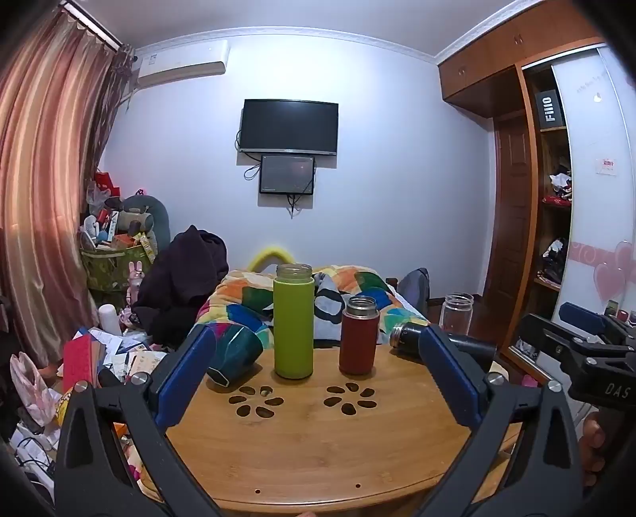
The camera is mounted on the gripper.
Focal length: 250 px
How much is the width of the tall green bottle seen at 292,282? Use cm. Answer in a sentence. A grasp on the tall green bottle seen at 292,282 requires a jaw opening of about 5.9 centimetres.
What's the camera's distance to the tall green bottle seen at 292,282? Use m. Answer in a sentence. Measured from the camera, the tall green bottle seen at 292,282 is 0.339 metres away.
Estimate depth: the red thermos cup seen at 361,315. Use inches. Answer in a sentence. The red thermos cup seen at 361,315 has a depth from the camera of 14.3 inches.
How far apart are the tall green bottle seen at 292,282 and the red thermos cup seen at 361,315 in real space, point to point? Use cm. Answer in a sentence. The distance from the tall green bottle seen at 292,282 to the red thermos cup seen at 361,315 is 11.7 centimetres.
